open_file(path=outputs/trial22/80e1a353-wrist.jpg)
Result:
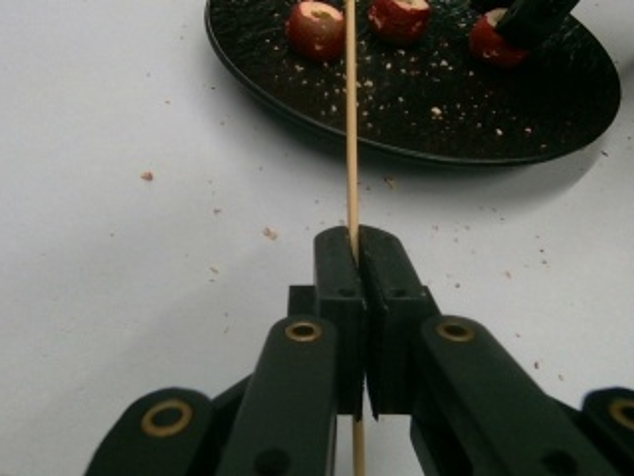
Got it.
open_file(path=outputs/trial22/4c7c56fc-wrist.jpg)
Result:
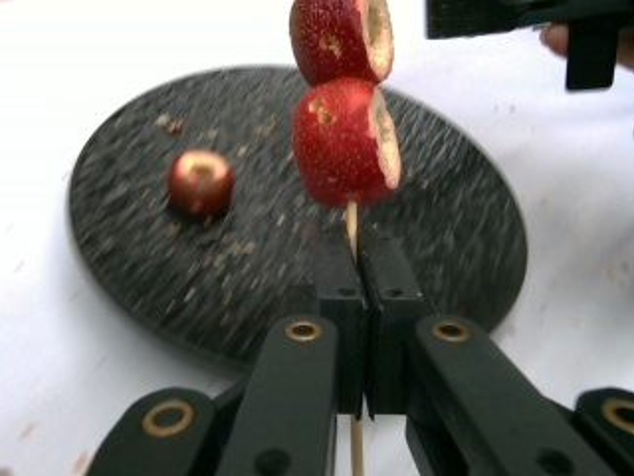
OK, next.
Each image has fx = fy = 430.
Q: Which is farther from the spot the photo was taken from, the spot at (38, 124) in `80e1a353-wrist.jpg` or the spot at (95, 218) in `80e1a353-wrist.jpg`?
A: The spot at (38, 124) in `80e1a353-wrist.jpg`.
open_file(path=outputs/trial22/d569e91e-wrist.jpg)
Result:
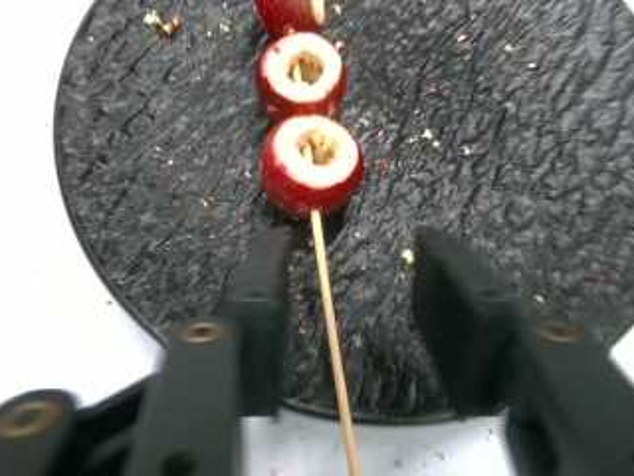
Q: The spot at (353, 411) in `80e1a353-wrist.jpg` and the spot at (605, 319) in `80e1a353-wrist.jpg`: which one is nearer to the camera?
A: The spot at (353, 411) in `80e1a353-wrist.jpg`, it seems.
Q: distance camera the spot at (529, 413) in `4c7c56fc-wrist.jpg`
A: Close to 5.3 centimetres.
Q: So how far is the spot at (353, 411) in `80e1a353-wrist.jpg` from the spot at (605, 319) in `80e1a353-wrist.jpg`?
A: Somewhere around 12.0 centimetres.
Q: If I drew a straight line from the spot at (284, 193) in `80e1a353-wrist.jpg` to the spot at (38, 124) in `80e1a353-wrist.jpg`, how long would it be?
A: About 10.8 centimetres apart.
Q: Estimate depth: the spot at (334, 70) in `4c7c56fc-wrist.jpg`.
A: Looks like 9.5 centimetres.
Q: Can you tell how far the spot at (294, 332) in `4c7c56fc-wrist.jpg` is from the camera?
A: The depth is 7.3 centimetres.
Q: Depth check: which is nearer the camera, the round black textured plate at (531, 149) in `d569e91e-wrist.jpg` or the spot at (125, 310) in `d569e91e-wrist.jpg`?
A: The spot at (125, 310) in `d569e91e-wrist.jpg` is closest.
